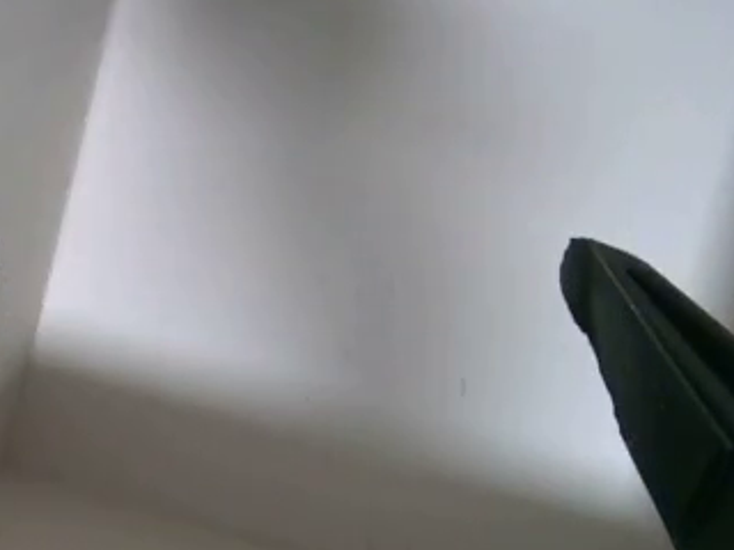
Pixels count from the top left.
the spot at pixel (542, 276) camera range: 36 cm
the spot at pixel (58, 67) observed depth: 31 cm
camera range to the spot at pixel (30, 104): 30 cm
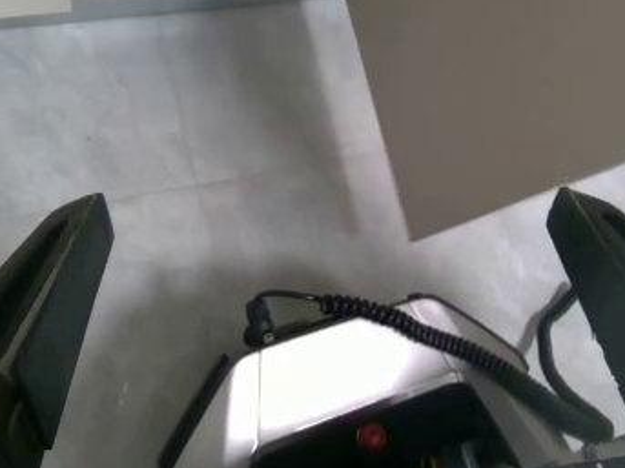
the spot at pixel (399, 399) camera range: 60 cm
the spot at pixel (133, 126) observed depth: 81 cm
camera range to the spot at pixel (265, 437): 56 cm
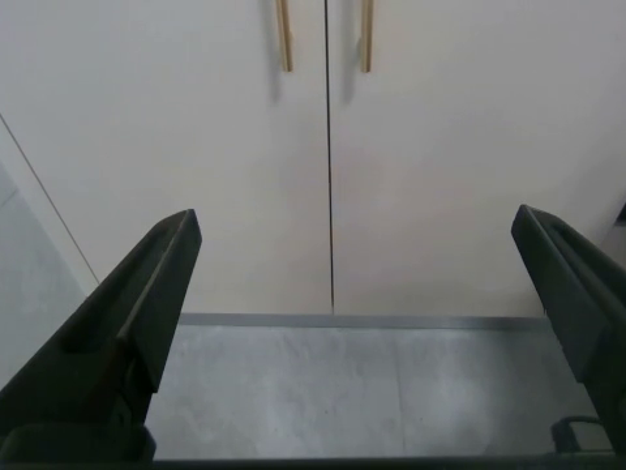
the spot at pixel (483, 346) camera range: 79 cm
the spot at pixel (480, 200) observed depth: 55 cm
camera range to the spot at pixel (343, 300): 71 cm
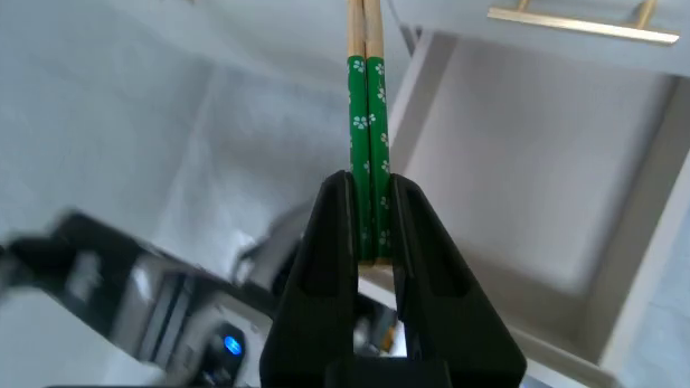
the spot at pixel (651, 233) camera range: 43 cm
the spot at pixel (166, 95) observed depth: 115 cm
camera range to the spot at pixel (114, 190): 113 cm
